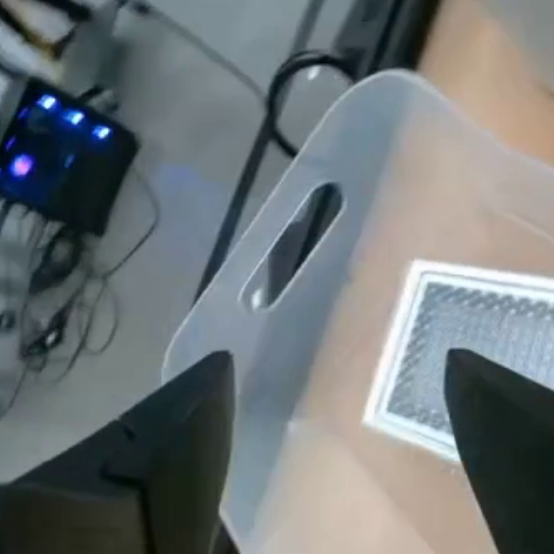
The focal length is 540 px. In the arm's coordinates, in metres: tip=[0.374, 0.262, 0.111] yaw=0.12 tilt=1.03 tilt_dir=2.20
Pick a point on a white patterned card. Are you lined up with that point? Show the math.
White patterned card: pixel (531, 360)
Where the gripper would land, going straight down: (516, 446)
Gap right in the picture ≈ 0.013 m
Gap up in the picture ≈ 0.026 m
Picture right, in the arm's axes = (cos(yaw), sin(yaw)) = (cos(0.12), sin(0.12)) = (0.993, 0.120)
Picture up, in the arm's axes = (-sin(yaw), cos(yaw)) = (-0.120, 0.993)
Move = gap right · picture right + gap up · picture up = 0.013 · (0.993, 0.120) + 0.026 · (-0.120, 0.993) = (0.010, 0.027) m
New position = tip + move = (0.374, 0.262) + (0.010, 0.027) = (0.384, 0.289) m
Length of the move = √(0.010² + 0.027²) = 0.029 m
Lined up (within 0.02 m)? 0.029 ≥ 0.02, so no
